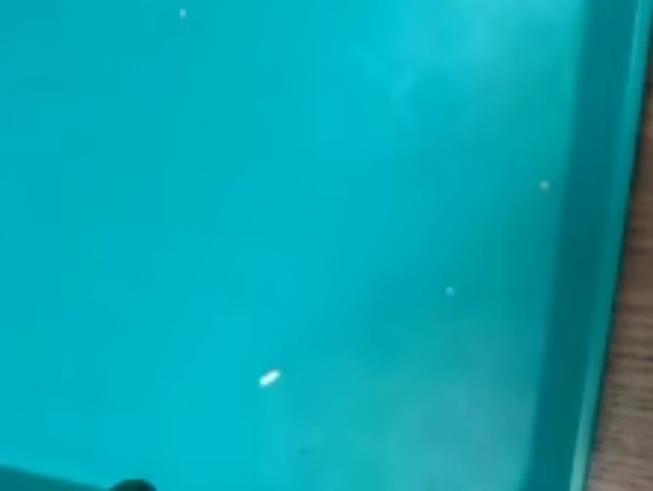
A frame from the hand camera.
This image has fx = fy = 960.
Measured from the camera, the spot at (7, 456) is 28.4 cm away.
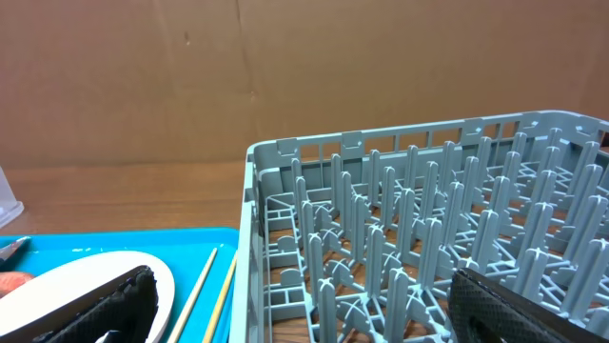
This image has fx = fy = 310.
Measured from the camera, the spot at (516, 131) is 47.1 cm away.
